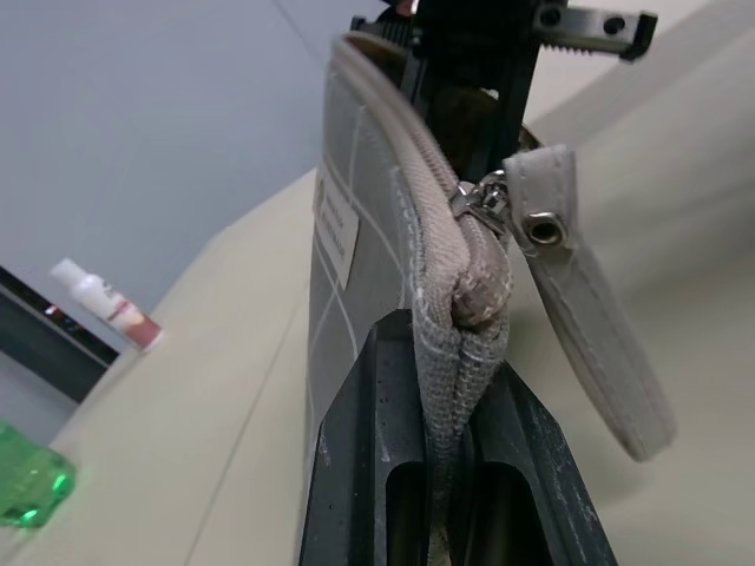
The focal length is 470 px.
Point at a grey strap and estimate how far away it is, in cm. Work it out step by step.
Pixel: (588, 318)
Opposite edges: (550, 319), (613, 295)
Span in the image = √((613 − 550)² + (319 − 295)²) = 67 px
Actual span ≈ 1.2 cm
Distance from the camera = focal length × actual span ÷ span in the image = 470 × 1.2 ÷ 67 = 8.4 cm
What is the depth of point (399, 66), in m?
0.151
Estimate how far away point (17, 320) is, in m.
0.778
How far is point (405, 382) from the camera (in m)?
0.069
